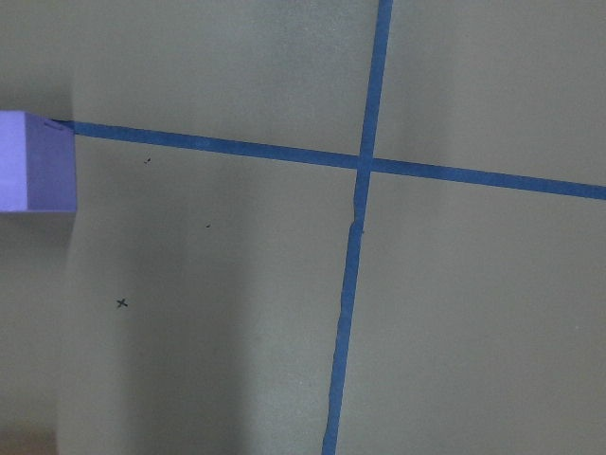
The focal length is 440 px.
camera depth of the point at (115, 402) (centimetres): 32.7
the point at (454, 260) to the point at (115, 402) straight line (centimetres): 27.7
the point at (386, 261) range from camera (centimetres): 33.0
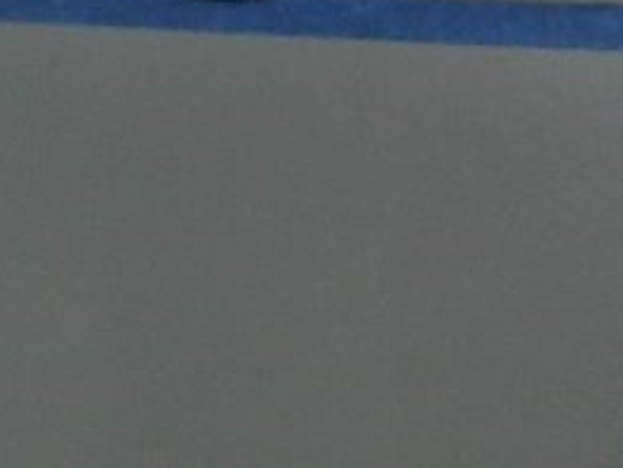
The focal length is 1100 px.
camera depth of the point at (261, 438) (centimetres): 23.0
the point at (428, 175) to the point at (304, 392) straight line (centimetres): 5.2
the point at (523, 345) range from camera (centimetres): 21.9
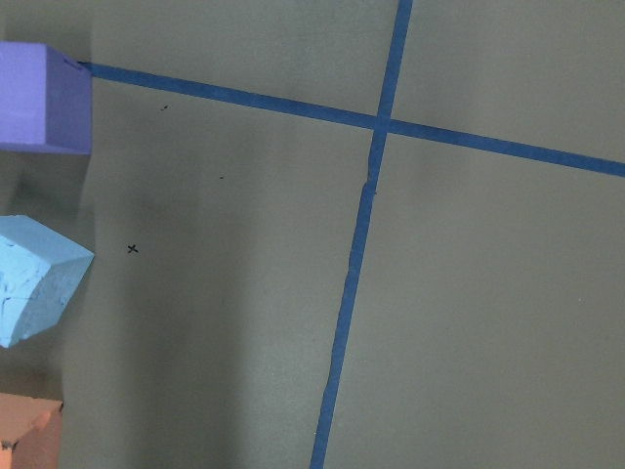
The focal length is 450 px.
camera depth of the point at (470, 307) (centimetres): 34.9
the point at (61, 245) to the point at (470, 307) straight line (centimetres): 30.3
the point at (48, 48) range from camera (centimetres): 27.0
